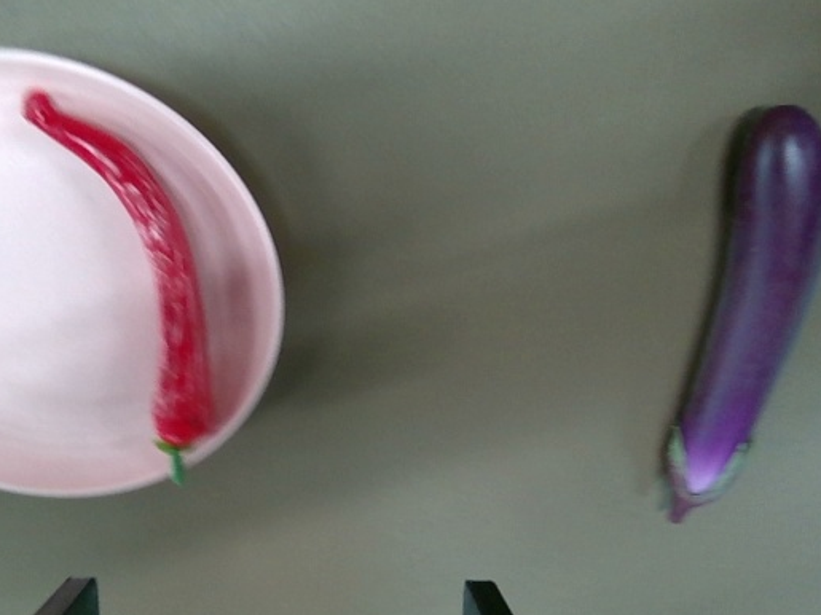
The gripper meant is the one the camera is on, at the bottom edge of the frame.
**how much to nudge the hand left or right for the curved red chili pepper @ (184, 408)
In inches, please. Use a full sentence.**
The side offset from the fingertips to the curved red chili pepper @ (184, 408) works out to 2.2 inches to the left.

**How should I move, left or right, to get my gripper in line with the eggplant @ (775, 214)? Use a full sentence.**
In the photo, the eggplant @ (775, 214) is found to the right of the gripper.

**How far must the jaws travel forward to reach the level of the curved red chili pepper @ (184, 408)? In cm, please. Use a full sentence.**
The remaining forward travel before the fingers are even with the curved red chili pepper @ (184, 408) is 12.9 centimetres.

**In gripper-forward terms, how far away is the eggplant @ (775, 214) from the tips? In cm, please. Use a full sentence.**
To be level with the eggplant @ (775, 214), the gripper must still advance 13.4 centimetres.

